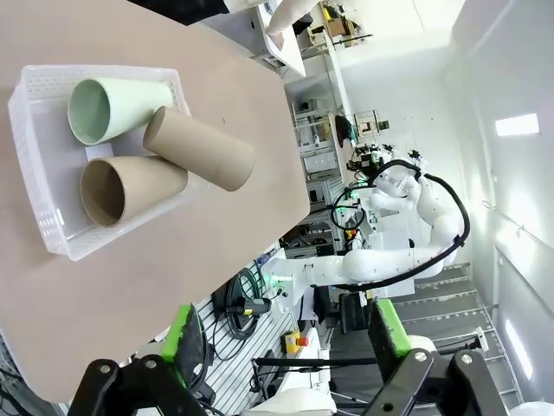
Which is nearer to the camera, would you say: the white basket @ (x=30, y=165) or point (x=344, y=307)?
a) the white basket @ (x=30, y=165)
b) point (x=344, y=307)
a
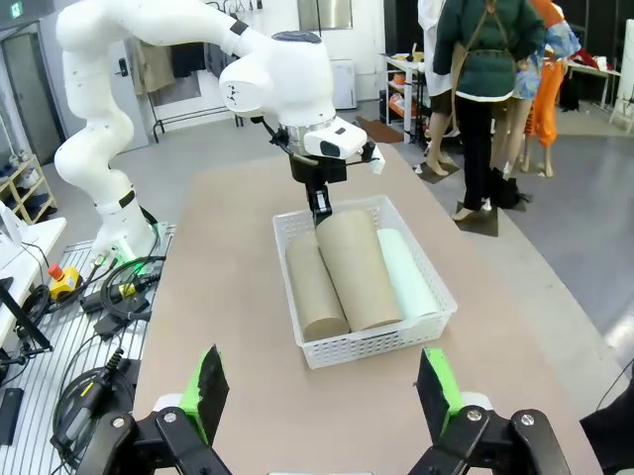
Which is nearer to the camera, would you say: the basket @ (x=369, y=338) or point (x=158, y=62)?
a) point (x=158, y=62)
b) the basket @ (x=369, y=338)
b
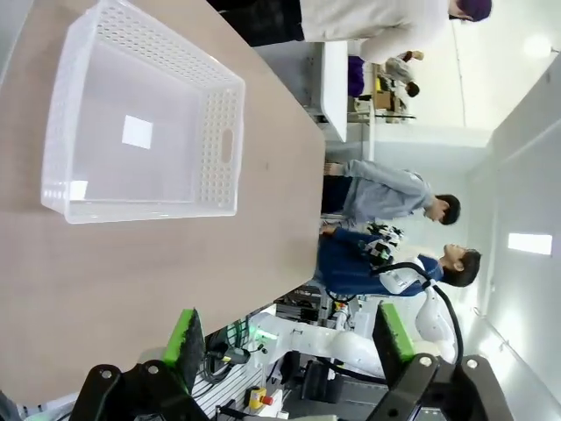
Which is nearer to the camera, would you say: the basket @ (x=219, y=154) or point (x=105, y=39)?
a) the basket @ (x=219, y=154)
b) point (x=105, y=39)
b
